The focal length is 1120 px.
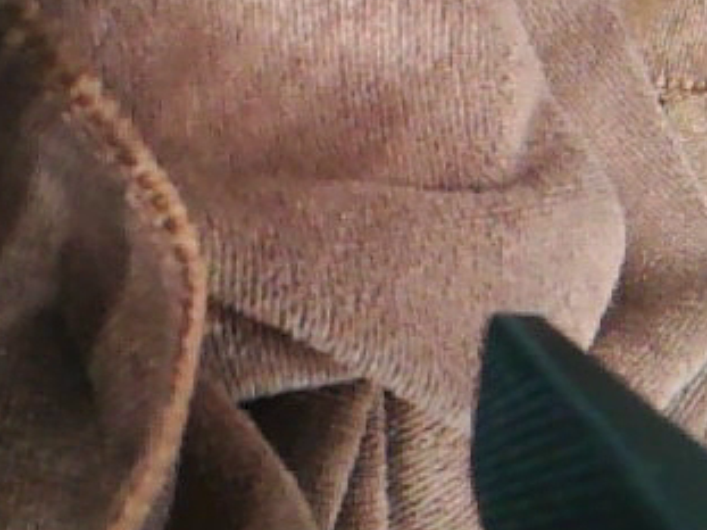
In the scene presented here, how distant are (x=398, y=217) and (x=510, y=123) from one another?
0.095 feet

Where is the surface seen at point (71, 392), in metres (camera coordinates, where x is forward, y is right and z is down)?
(0.134, -0.033, 0.015)

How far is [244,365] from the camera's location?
159 mm

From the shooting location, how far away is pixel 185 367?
117 millimetres

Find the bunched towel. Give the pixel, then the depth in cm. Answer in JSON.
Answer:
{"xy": [408, 133], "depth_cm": 17.3}

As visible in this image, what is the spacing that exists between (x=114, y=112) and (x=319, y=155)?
4.8 centimetres

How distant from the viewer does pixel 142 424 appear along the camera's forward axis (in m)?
0.12

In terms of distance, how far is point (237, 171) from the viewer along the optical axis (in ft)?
0.51

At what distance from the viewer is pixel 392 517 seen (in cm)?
20.0

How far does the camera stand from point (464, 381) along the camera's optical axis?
0.566ft

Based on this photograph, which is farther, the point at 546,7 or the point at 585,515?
the point at 546,7

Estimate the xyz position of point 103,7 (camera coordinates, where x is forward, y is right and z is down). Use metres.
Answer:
(0.155, -0.036, -0.037)

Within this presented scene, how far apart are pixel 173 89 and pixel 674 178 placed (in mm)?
125

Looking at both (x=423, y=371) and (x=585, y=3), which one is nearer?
(x=423, y=371)

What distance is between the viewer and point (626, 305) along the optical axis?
22.5cm

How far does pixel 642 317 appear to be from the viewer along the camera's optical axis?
0.22m

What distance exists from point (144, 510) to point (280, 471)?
1.39 inches

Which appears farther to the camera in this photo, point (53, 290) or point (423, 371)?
point (423, 371)
